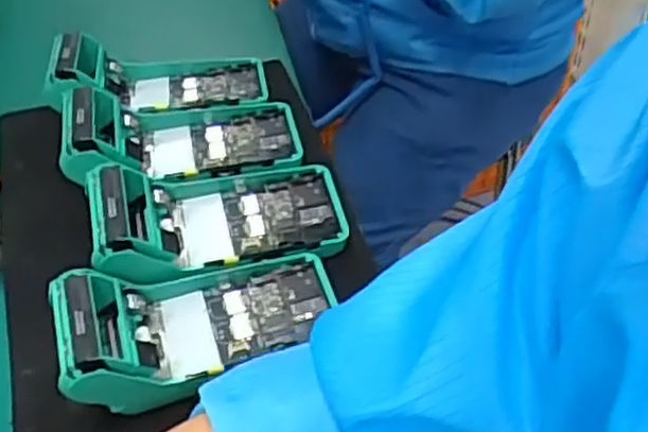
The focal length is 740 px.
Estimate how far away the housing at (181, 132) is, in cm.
58.3
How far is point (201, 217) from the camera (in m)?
0.50
